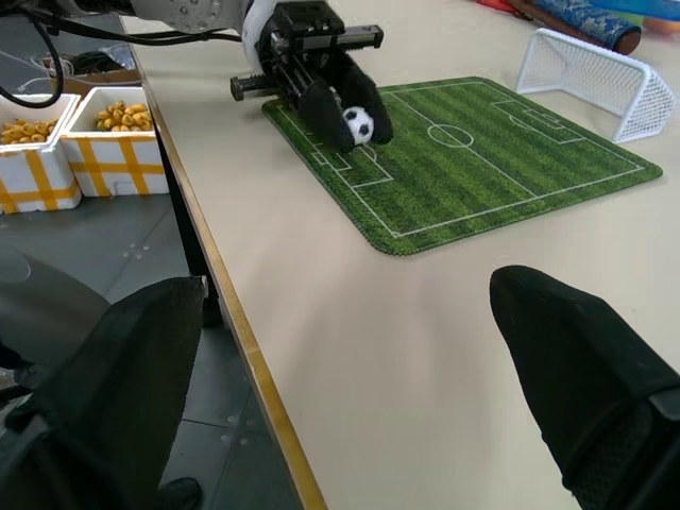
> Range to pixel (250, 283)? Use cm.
18.7
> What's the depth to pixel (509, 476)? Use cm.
12.8
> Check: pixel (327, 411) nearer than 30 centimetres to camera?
yes
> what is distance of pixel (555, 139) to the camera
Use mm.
314
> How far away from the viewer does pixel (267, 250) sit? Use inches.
8.0
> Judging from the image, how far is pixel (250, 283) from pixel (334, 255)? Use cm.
4.2
